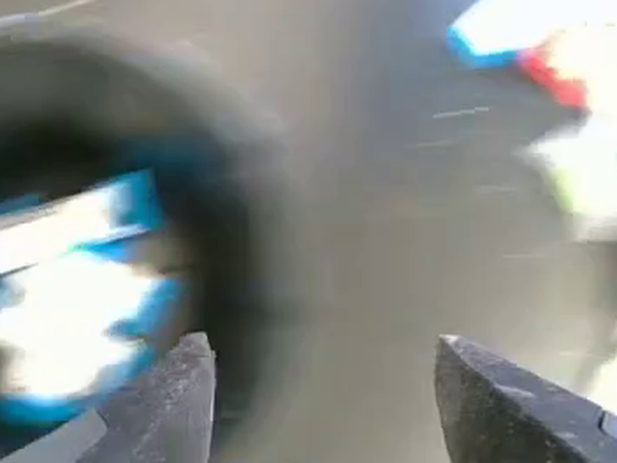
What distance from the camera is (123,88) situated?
0.324 metres

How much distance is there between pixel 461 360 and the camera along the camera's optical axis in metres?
0.091

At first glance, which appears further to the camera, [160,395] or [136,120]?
[136,120]

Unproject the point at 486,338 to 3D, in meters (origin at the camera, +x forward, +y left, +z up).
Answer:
(0.389, -0.118, -0.072)

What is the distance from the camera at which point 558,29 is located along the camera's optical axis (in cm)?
42.2

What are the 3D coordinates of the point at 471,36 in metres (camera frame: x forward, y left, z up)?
(0.407, -0.110, 0.132)

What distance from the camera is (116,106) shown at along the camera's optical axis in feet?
1.055

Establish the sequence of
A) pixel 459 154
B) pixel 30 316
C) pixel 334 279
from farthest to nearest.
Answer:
1. pixel 459 154
2. pixel 334 279
3. pixel 30 316

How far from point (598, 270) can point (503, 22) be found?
0.187 meters

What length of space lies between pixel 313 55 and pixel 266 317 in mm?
167

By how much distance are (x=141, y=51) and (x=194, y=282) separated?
0.451ft

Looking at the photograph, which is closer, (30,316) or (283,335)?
(30,316)

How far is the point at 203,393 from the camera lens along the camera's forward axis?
89 millimetres

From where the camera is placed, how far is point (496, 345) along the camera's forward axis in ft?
1.285

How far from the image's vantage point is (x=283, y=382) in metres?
0.340

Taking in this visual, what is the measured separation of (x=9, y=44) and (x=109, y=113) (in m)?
0.064

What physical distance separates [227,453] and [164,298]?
0.322 ft

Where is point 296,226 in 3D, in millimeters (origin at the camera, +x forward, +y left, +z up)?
(351, 8, 3)

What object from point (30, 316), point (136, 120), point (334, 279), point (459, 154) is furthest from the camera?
point (459, 154)

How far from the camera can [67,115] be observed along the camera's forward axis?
1.021ft

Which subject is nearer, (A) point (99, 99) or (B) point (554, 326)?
(A) point (99, 99)

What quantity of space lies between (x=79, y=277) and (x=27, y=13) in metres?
0.150

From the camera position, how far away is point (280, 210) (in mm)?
349
